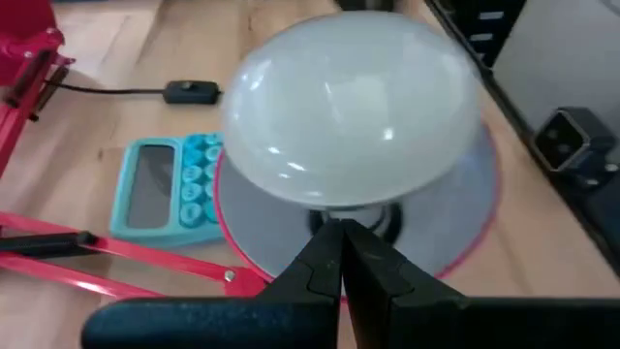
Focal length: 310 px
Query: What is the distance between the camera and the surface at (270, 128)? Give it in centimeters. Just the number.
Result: 10.5
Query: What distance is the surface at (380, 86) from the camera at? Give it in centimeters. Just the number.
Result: 10.6
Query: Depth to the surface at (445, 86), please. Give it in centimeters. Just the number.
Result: 10.7
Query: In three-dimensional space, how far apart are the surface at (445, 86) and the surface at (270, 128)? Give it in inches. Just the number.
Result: 2.4
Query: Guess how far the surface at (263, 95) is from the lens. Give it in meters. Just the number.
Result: 0.111
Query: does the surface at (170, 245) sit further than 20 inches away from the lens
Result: no
